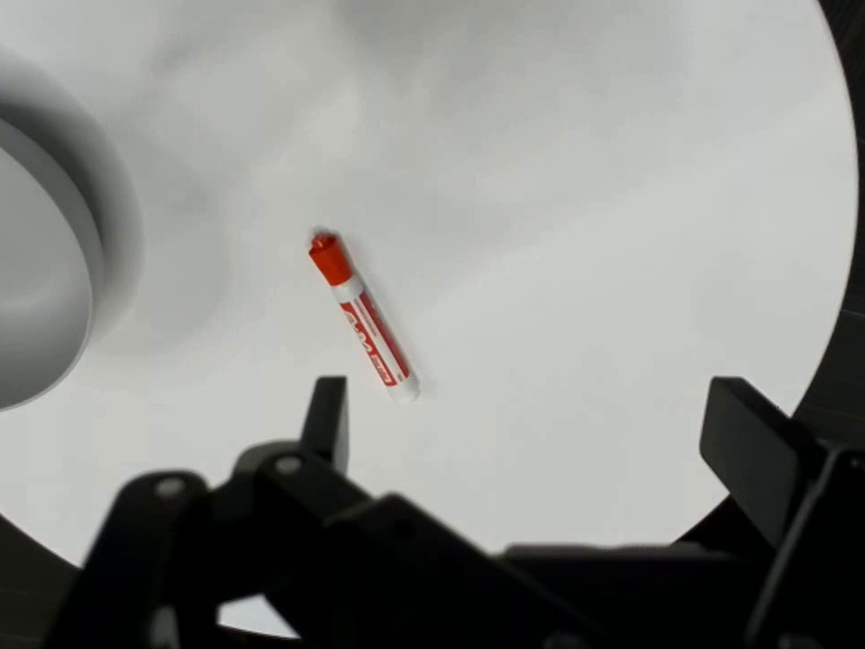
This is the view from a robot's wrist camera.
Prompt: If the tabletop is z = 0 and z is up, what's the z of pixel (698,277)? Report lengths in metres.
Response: 0.000

